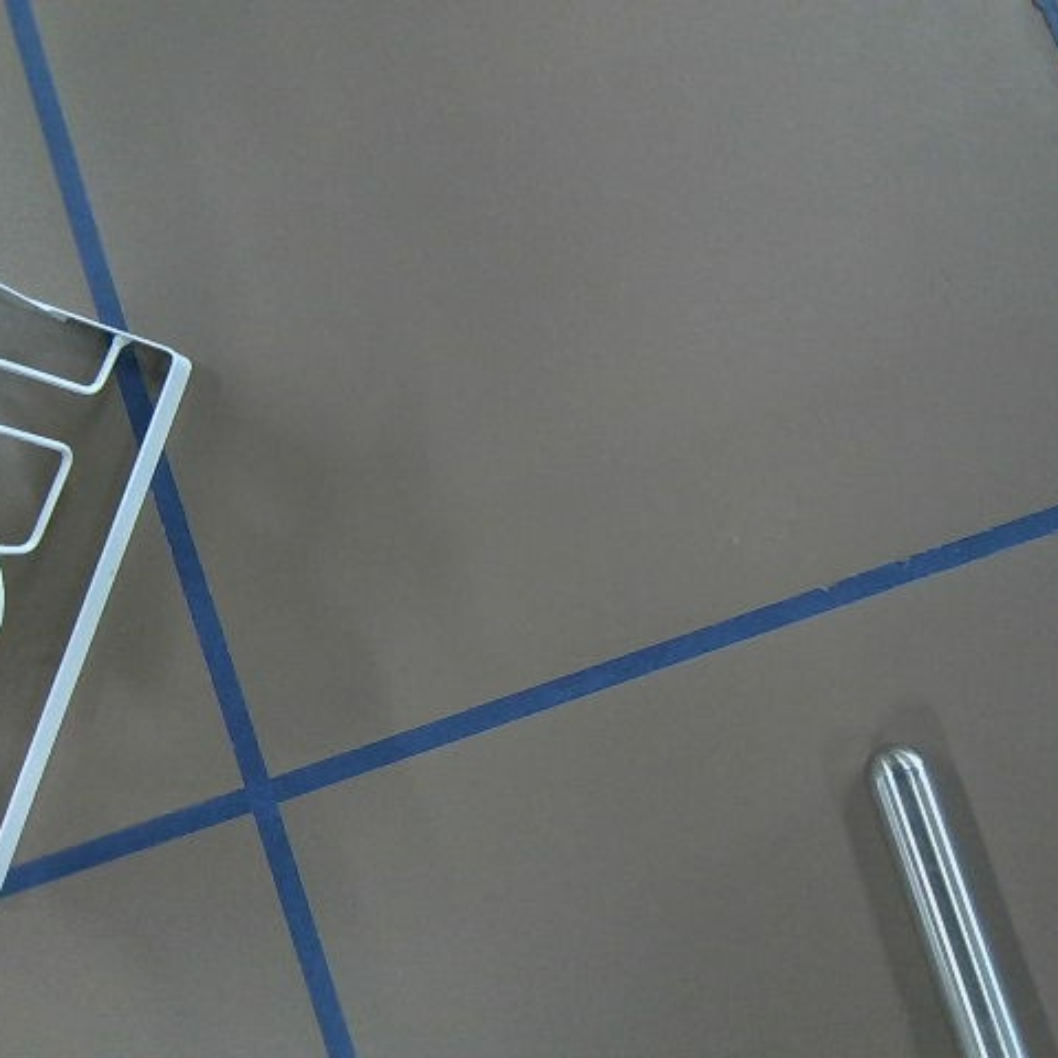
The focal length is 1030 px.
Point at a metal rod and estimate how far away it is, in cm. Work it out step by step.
Pixel: (948, 924)
Opposite edges: (916, 917), (970, 898)
Span in the image = sqrt((970 - 916)**2 + (917 - 898)**2) = 57 px
Real span ~ 2.1 cm
Depth = focal length * real span / span in the image = 1030 * 2.1 / 57 = 37.9 cm
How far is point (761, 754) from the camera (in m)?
0.397
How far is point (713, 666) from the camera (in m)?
0.400
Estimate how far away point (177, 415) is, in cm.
40.9
